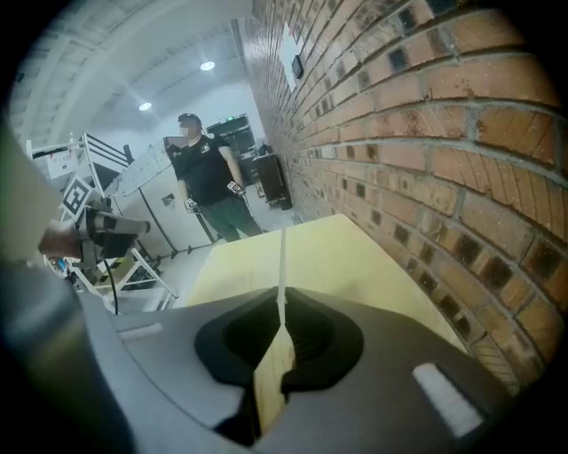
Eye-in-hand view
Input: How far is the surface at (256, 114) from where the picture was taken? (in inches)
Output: 165.3 inches
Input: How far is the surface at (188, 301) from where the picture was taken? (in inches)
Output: 12.7 inches
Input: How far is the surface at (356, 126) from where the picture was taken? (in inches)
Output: 11.7 inches
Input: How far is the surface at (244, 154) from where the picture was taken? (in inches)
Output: 197.0 inches
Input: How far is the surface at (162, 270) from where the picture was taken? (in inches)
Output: 70.2 inches
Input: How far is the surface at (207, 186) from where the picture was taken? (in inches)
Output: 43.3 inches
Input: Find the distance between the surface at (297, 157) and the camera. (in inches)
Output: 41.7 inches
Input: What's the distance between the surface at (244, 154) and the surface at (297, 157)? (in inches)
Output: 190.8 inches
